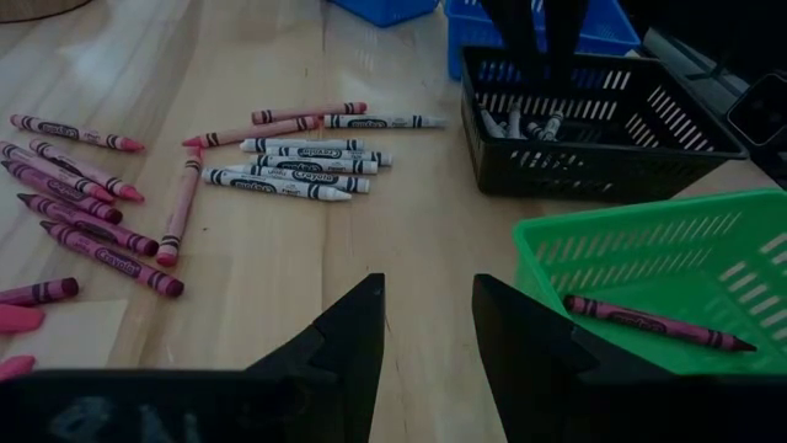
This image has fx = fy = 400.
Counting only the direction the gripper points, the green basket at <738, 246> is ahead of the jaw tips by 10cm.
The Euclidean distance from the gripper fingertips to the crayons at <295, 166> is 17cm.
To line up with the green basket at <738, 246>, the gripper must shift right.
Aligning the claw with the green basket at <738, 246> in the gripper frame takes 17cm to the right and 3cm down.
